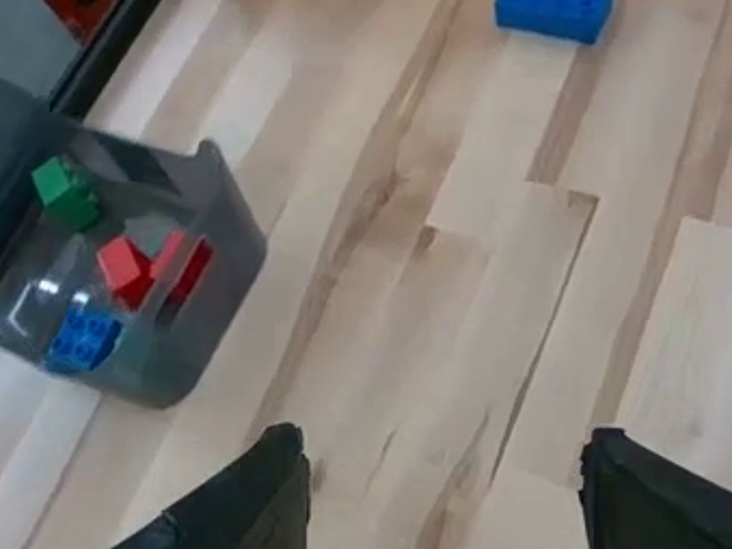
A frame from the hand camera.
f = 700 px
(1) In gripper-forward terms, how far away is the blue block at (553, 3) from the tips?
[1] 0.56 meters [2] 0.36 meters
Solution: 2
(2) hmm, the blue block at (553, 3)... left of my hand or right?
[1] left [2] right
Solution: 2
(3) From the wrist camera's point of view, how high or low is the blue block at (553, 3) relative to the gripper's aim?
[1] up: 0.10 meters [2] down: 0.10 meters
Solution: 1
